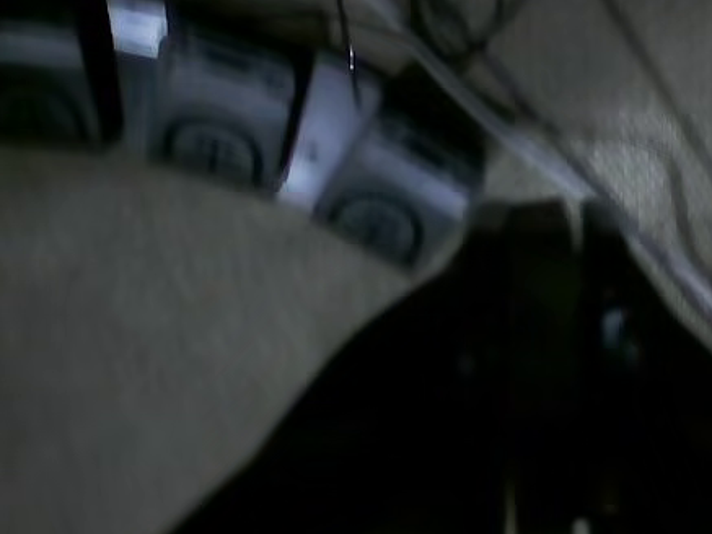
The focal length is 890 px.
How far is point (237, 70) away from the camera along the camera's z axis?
0.628m

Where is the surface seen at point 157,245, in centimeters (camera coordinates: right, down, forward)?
(-14.8, -1.7, 72.9)

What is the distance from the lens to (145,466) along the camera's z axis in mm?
846

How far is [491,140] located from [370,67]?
0.324ft

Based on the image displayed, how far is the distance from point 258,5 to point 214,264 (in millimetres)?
205

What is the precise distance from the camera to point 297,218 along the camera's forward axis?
68.9 cm

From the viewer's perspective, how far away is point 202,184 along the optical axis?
697 millimetres

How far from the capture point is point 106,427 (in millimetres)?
832

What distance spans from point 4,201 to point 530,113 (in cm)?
41.0

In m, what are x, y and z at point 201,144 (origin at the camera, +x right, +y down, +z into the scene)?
(-0.104, -0.087, 0.659)

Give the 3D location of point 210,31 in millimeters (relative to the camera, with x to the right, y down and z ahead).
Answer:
(-93, -159, 627)

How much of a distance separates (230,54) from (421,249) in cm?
18.5

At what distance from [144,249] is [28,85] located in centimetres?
14.5

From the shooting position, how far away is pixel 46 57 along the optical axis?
25.50 inches

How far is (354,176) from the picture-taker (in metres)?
0.638

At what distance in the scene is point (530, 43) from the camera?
0.598 metres

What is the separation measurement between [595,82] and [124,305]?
0.416m

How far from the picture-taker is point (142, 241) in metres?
0.731
